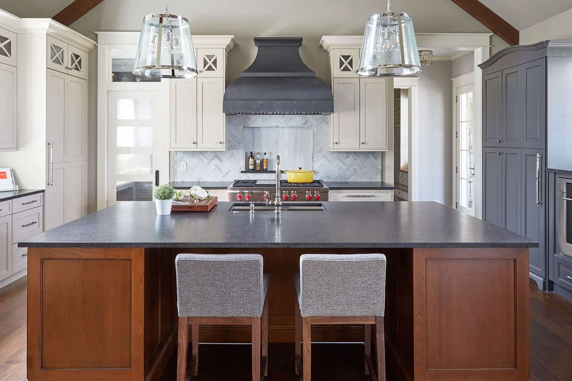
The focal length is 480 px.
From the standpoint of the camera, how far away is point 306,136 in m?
5.97

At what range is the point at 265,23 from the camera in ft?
18.9

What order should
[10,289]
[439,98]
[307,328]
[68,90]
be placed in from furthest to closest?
1. [439,98]
2. [68,90]
3. [10,289]
4. [307,328]

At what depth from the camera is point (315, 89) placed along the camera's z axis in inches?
204

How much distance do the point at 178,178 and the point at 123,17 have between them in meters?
2.01

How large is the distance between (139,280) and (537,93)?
12.4 feet

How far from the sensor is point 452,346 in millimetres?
2414

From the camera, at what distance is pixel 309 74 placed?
17.1ft

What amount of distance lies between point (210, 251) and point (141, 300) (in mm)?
681

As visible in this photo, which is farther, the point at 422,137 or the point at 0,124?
the point at 422,137

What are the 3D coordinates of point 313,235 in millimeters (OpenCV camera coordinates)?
(140, 231, 2477)

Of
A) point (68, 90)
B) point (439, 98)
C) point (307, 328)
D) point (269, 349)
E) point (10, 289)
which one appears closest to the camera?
point (307, 328)

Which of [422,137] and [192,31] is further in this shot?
[422,137]

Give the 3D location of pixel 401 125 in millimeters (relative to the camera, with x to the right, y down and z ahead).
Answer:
(2103, -1175, 8742)

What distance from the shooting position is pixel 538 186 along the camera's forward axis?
429 cm

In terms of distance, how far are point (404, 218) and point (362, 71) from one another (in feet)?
3.16

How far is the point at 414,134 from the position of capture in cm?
762

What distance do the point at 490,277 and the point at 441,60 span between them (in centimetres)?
585

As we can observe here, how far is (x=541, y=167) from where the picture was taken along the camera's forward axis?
427 centimetres

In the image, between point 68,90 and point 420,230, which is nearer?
point 420,230

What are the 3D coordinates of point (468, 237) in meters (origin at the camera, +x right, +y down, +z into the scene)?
(0.91, 0.24, 2.41)

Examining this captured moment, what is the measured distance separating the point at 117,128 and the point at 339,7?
3.03 m

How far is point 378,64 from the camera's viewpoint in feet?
8.25
